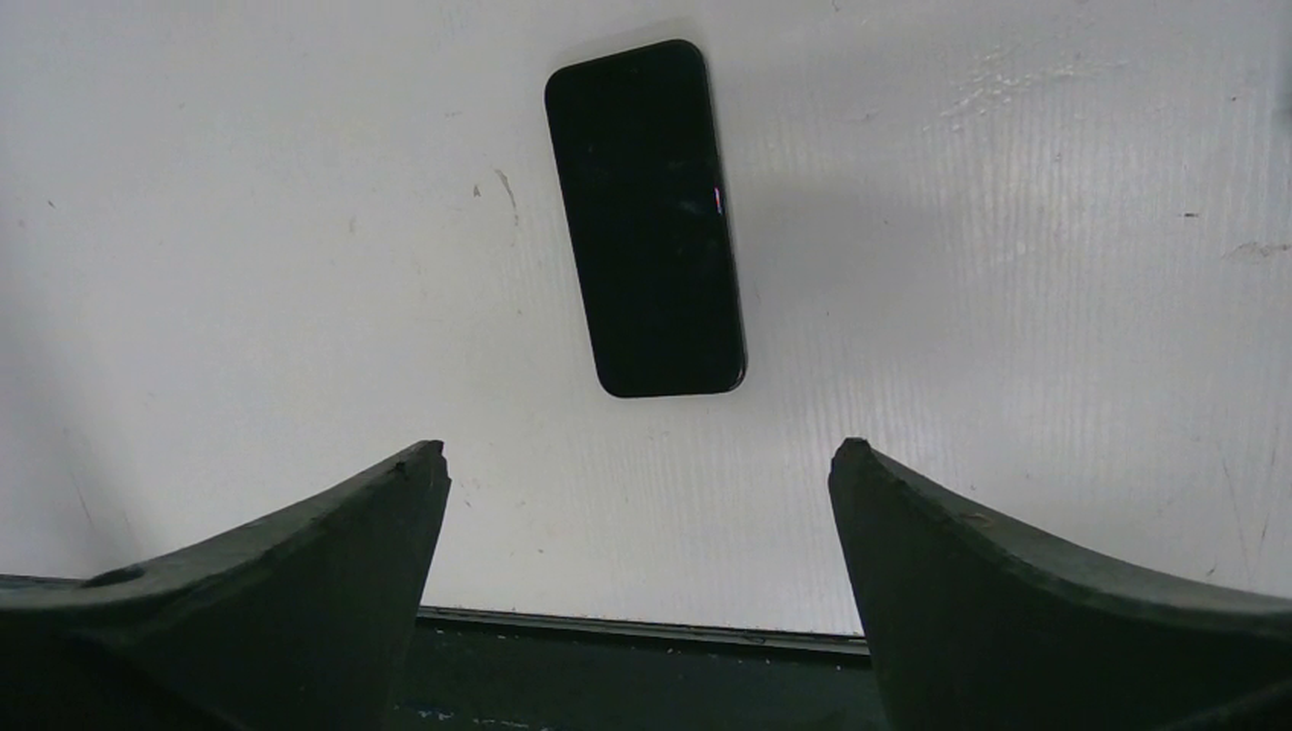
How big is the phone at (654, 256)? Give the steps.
True size ≈ 14.9 cm
Edge pixels: (620, 53), (677, 393)
Apparent size = sqrt((677 - 620)^2 + (393 - 53)^2) = 345 px
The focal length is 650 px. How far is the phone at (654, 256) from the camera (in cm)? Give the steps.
Depth = focal length * true size / apparent size = 650 * 14.9 / 345 = 28.1 cm
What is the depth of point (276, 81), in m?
0.34
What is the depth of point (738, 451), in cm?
30.8
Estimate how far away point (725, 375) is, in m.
0.29
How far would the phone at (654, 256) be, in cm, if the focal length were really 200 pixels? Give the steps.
Depth = focal length * true size / apparent size = 200 * 14.9 / 345 = 8.6 cm
